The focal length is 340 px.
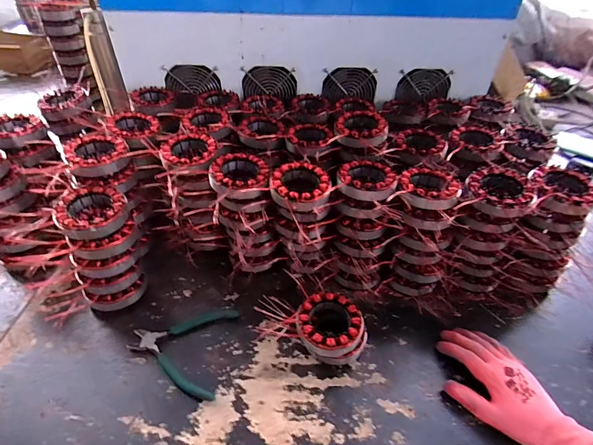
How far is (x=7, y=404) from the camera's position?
1.337 ft

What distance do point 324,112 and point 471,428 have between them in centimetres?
56.3

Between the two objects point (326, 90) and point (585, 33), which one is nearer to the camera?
point (326, 90)

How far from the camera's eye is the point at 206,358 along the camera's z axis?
1.529 ft

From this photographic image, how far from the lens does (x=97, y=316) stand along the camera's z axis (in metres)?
0.508

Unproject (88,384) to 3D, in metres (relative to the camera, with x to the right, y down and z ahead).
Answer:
(-0.265, 0.207, 0.431)

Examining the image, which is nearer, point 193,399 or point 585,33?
point 193,399

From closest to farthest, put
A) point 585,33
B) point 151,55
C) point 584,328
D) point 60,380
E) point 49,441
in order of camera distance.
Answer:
point 49,441 < point 60,380 < point 584,328 < point 151,55 < point 585,33

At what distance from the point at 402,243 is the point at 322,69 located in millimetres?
409

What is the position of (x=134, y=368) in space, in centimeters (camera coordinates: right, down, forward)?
(-21.6, 19.5, 45.0)

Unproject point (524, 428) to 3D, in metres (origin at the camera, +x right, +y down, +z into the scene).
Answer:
(0.260, 0.235, 0.384)

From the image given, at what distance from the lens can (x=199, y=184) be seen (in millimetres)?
523

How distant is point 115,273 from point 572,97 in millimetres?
1466

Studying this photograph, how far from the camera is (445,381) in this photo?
0.440 metres

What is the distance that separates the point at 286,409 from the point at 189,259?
29.7cm

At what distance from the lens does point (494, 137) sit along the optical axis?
59.6 centimetres

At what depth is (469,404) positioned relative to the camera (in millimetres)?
417

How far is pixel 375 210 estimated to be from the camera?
1.554ft

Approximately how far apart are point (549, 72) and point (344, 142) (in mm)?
1223

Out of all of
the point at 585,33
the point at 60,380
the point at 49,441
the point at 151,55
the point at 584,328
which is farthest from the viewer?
the point at 585,33

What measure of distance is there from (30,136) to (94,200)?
0.580 feet

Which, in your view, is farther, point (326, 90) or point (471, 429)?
point (326, 90)

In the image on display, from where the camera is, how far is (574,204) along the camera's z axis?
0.459 meters
